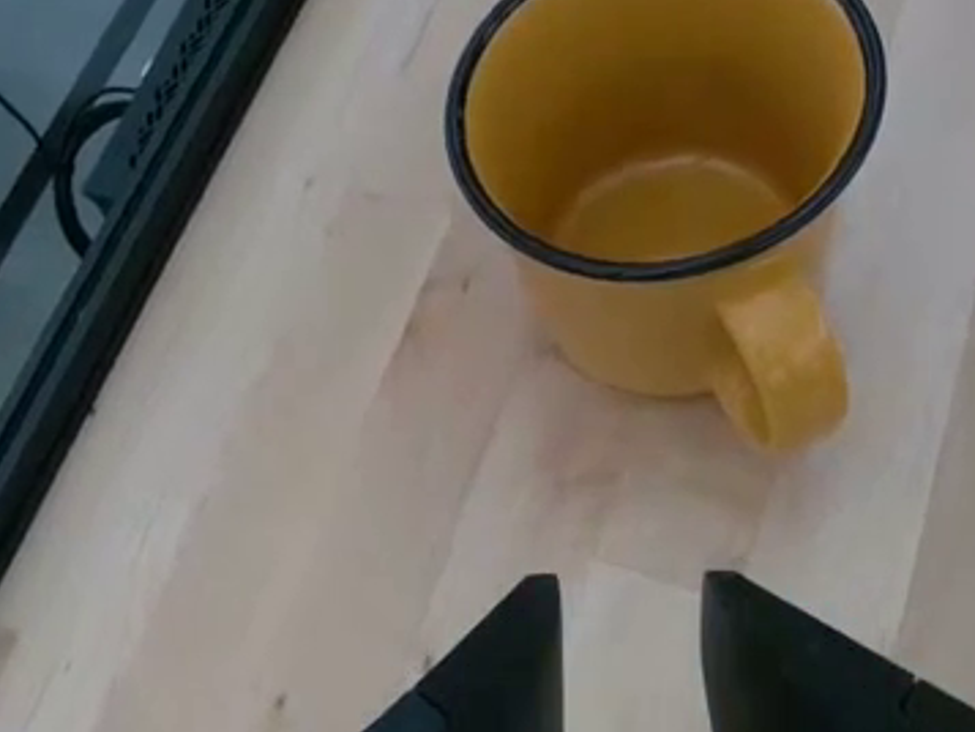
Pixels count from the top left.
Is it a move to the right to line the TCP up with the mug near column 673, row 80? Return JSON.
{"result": true}

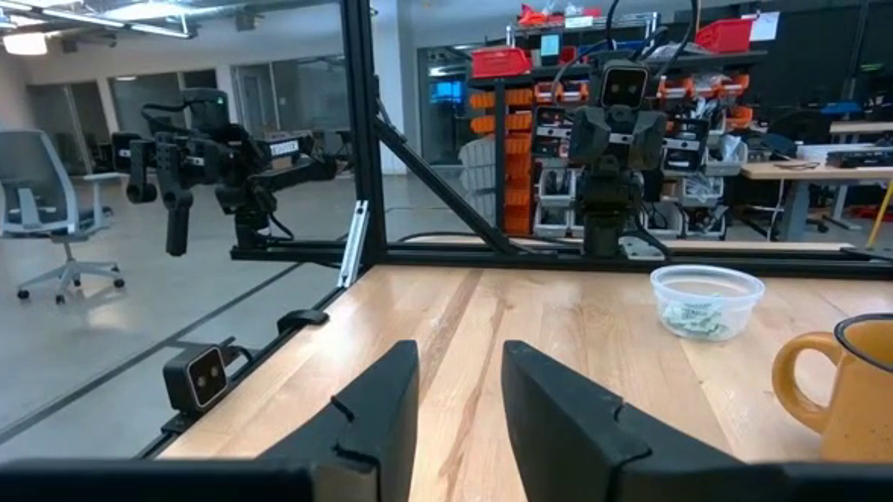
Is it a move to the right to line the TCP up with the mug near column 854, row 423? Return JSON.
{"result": true}

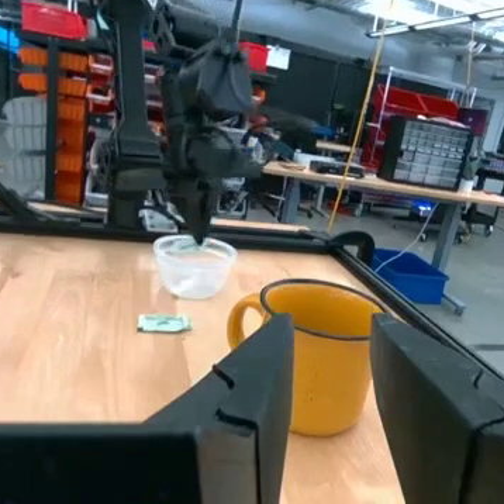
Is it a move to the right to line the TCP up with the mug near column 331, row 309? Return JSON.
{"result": true}

